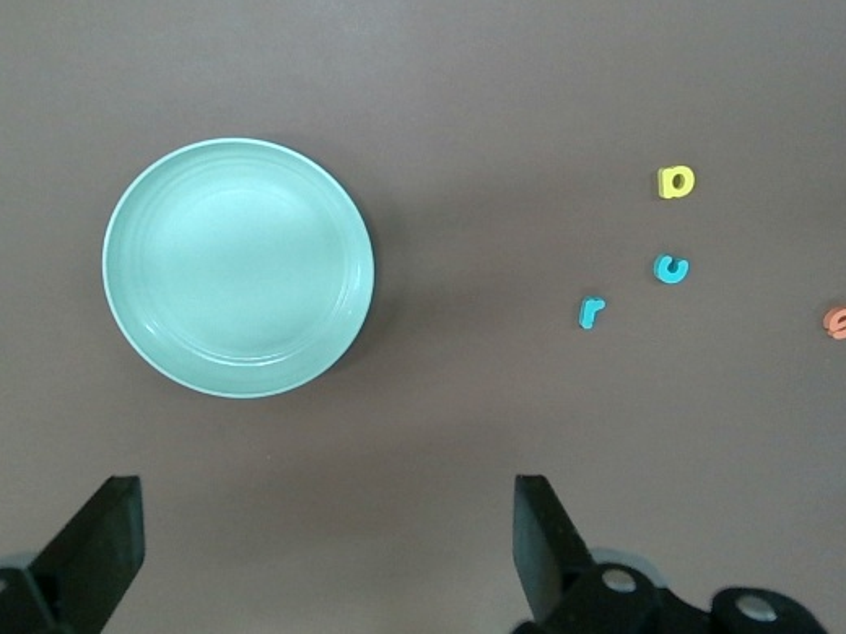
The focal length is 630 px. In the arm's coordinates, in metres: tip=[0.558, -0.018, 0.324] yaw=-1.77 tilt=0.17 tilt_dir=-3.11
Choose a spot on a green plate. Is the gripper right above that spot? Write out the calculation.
Green plate: at (239, 267)
Going straight down, the gripper lands at: (339, 227)
Gap right in the image ≈ -0.077 m
Gap up in the image ≈ -0.030 m
Image right, in the arm's axes = (cos(yaw), sin(yaw)) = (cos(-1.77), sin(-1.77)) = (-0.198, -0.980)
Image up, in the arm's axes = (-sin(yaw), cos(yaw)) = (0.980, -0.198)
Move = gap right × image right + gap up × image up = -0.077 × (-0.198, -0.980) + (-0.030) × (0.980, -0.198) = (-0.014, 0.081) m
New position = tip + move = (0.558, -0.018) + (-0.014, 0.081) = (0.544, 0.063) m
Length of the move = √((-0.014)² + 0.081²) = 0.082 m
Lined up (within 0.02 m)? 0.082 ≥ 0.02, so no
